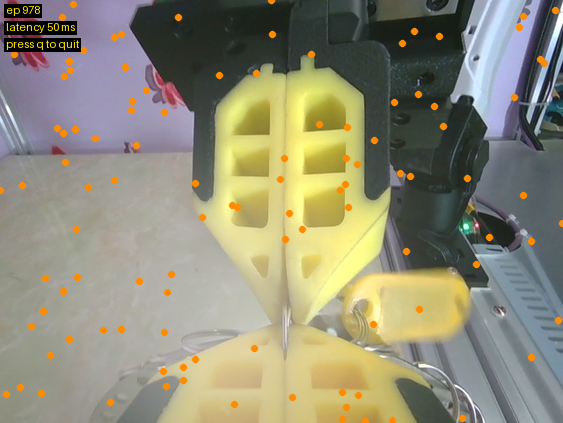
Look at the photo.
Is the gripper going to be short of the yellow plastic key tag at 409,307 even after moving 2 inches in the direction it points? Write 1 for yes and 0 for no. 0
